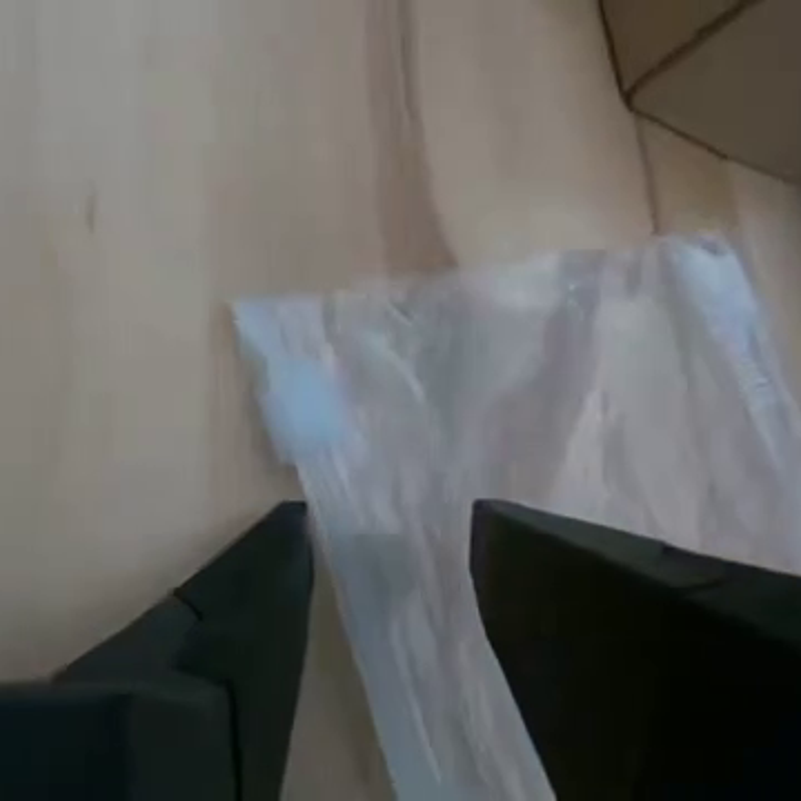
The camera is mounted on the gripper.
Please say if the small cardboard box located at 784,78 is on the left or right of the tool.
Confirmed: right.
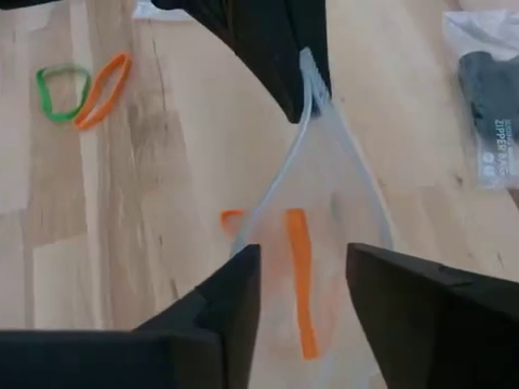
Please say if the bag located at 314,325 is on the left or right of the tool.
Confirmed: right.
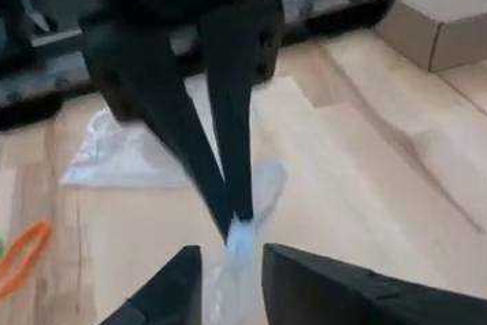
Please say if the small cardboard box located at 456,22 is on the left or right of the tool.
Confirmed: right.
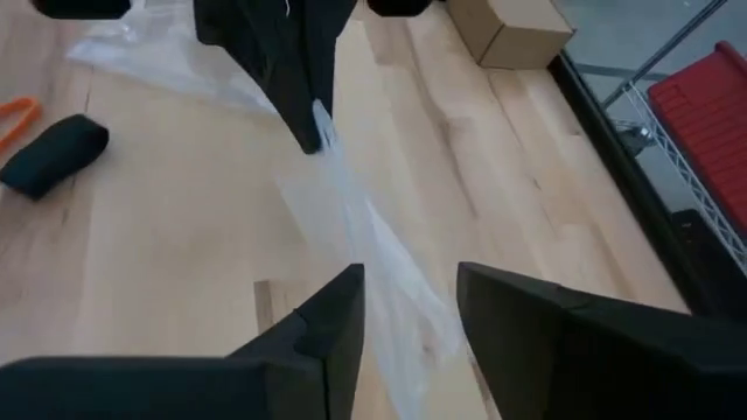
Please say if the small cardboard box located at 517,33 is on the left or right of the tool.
Confirmed: right.
